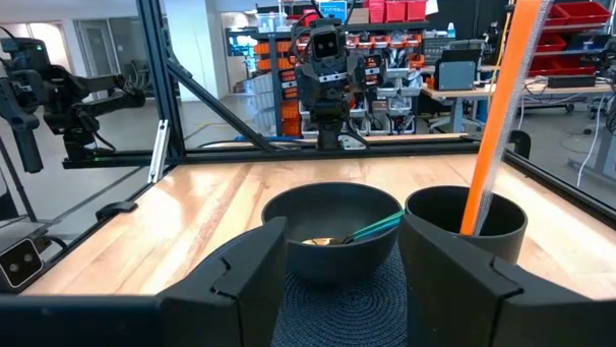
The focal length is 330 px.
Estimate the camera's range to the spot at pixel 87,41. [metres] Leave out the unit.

4.81

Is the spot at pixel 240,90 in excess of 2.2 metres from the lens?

yep

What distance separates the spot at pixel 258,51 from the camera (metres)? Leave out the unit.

2.64

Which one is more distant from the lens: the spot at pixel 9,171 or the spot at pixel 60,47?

spot at pixel 60,47

